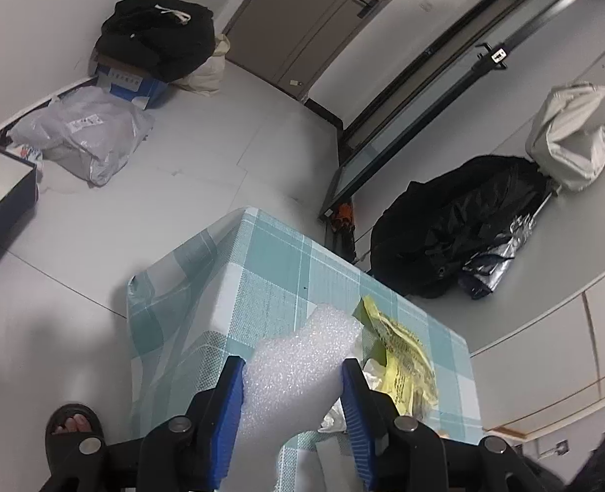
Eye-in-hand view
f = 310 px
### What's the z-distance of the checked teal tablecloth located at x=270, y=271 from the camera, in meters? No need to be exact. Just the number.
0.28

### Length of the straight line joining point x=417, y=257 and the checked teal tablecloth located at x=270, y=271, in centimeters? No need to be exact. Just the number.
44

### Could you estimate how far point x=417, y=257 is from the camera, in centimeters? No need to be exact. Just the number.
63

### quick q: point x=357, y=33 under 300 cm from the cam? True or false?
True

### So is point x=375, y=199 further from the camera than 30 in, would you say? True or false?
True

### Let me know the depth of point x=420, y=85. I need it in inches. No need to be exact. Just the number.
57

